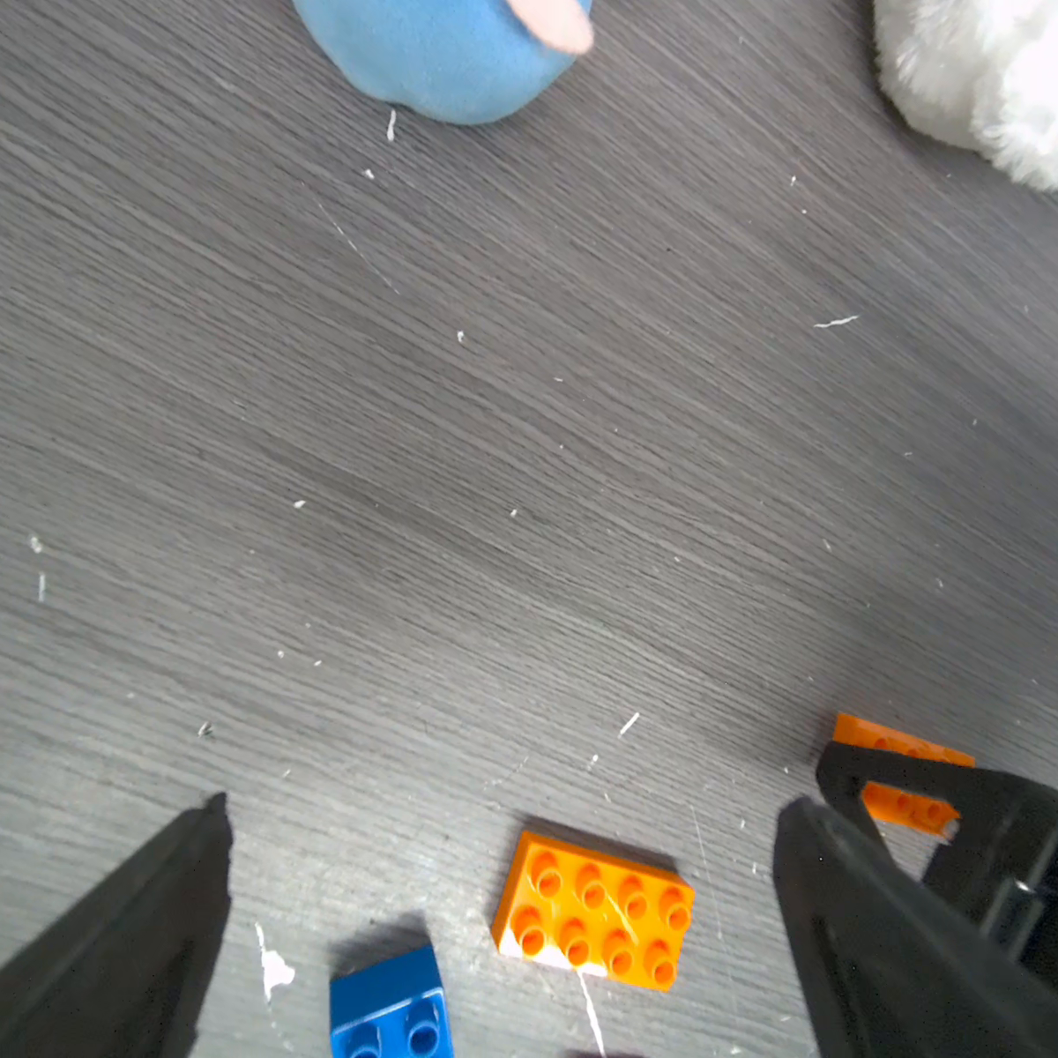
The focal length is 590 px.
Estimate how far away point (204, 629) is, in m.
0.169
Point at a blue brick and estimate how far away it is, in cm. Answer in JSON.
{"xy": [391, 1002], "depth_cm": 16.2}
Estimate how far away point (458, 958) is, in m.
0.185
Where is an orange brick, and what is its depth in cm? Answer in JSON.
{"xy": [595, 905], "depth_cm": 18.5}
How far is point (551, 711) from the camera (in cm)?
19.8
